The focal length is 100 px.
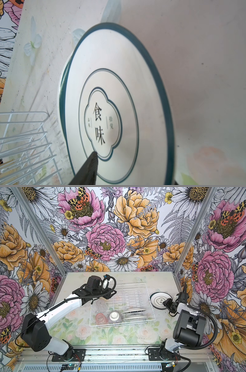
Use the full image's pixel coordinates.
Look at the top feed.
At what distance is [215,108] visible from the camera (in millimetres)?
89

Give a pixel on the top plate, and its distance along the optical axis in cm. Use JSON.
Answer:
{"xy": [113, 96], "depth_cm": 11.8}

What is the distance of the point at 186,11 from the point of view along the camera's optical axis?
98 mm

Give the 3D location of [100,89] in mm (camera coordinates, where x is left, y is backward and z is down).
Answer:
(28, -128, -3)

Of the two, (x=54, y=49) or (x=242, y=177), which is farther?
(x=54, y=49)

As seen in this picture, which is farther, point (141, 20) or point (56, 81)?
point (56, 81)

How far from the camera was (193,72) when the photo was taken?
0.315 feet

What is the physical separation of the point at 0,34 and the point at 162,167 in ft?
1.827

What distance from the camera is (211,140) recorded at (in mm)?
90

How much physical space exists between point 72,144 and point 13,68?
1.347 feet

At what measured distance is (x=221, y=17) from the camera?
0.086 metres

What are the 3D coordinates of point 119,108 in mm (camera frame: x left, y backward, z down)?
(4, -115, 17)

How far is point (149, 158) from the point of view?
85 millimetres

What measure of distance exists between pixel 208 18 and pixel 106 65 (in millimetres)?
99

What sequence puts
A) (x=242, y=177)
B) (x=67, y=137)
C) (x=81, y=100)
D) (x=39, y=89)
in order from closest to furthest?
(x=242, y=177)
(x=81, y=100)
(x=67, y=137)
(x=39, y=89)

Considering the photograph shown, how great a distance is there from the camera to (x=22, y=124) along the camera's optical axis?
0.360 meters

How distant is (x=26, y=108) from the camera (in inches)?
12.96

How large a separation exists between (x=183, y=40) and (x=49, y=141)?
0.336 metres
